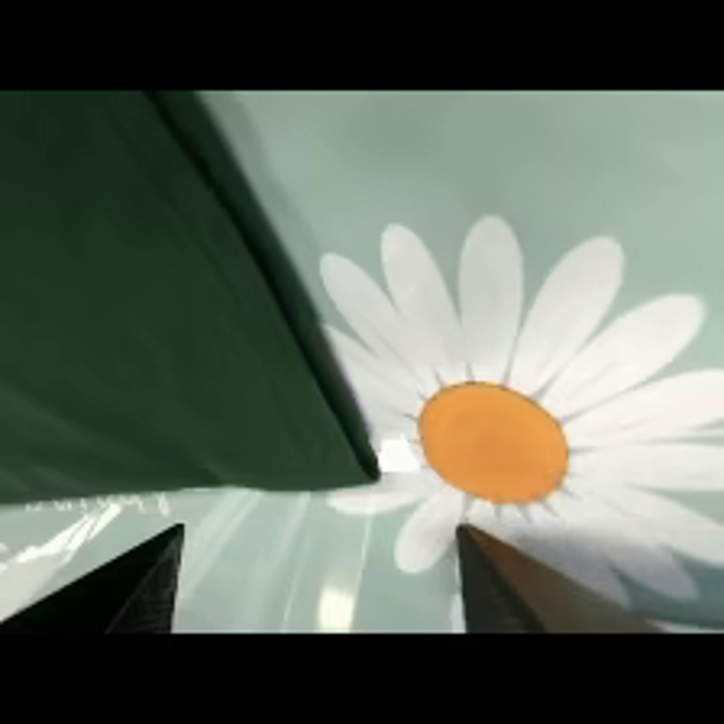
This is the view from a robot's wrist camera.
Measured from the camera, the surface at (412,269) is 17.5 cm away.
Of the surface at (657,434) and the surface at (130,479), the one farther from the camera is the surface at (130,479).
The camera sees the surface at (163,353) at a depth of 22.9 cm.
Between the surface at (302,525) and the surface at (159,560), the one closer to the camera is the surface at (159,560).
